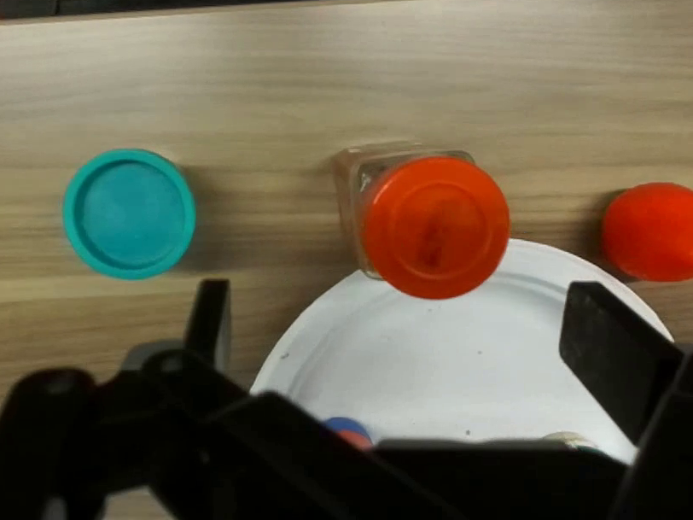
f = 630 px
Question: If an object sitting exactly at the photo's centre swapped places with the orange plushie, which way would that object move, right or left?
Answer: right

Question: Would pushing the red lid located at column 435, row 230 to the right, as seen from the camera, move it toward the orange plushie?
Answer: yes

